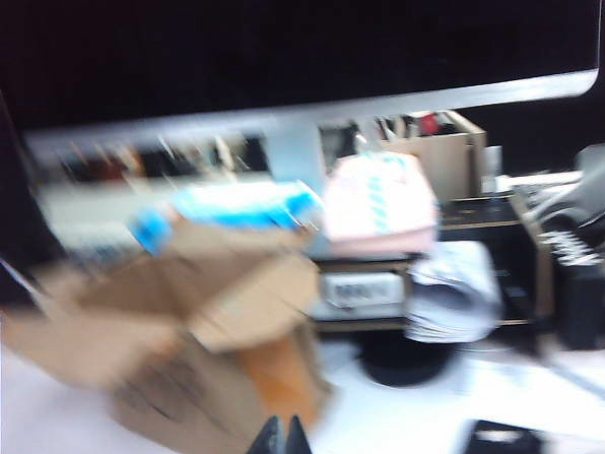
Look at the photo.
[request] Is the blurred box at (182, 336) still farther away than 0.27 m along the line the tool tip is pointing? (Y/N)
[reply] N
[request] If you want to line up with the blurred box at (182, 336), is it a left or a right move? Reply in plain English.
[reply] Should be left.
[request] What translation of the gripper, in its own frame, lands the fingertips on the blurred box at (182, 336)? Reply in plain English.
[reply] It's 0.091 m to the left, 0.128 m down and 0.160 m forward.
